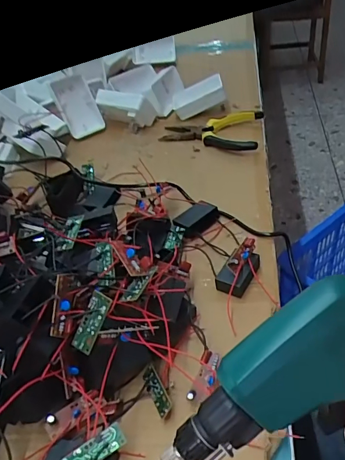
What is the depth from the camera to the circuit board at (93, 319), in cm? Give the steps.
Opposite edges: (104, 294), (79, 351)
True size across the line of sight ≈ 4.6 cm
Apparent size = √((104 − 79)² + (351 − 294)²) = 62 px
Focal length ≈ 420 px
Distance = focal length × true size ÷ apparent size = 420 × 4.6 ÷ 62 = 31.2 cm
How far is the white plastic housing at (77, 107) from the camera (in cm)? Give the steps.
Opposite edges: (63, 77), (91, 135)
True size across the line of sight ≈ 10.1 cm
Apparent size = √((91 − 63)² + (135 − 77)²) = 64 px
Distance = focal length × true size ÷ apparent size = 420 × 10.1 ÷ 64 = 66.3 cm
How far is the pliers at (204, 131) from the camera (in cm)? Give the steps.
Opposite edges: (159, 141), (254, 141)
True size across the line of sight ≈ 14.5 cm
Apparent size = 254 − 159 = 95 px
Distance = focal length × true size ÷ apparent size = 420 × 14.5 ÷ 95 = 64.1 cm
